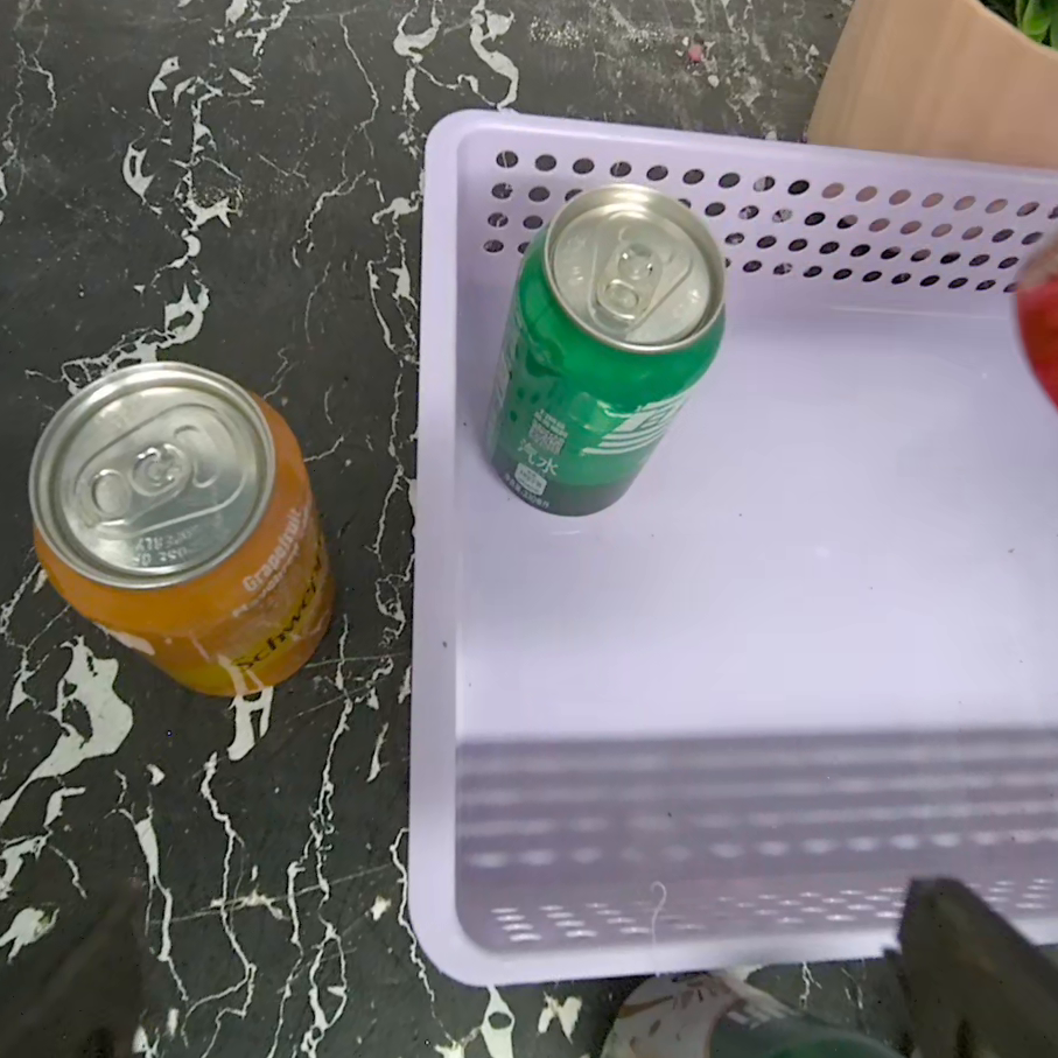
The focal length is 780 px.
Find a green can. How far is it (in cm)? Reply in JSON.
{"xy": [617, 298], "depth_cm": 22.1}
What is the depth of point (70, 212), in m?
0.334
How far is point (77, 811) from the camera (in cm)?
25.4
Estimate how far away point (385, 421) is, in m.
0.321
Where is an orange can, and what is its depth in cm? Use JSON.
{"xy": [175, 516], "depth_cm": 18.0}
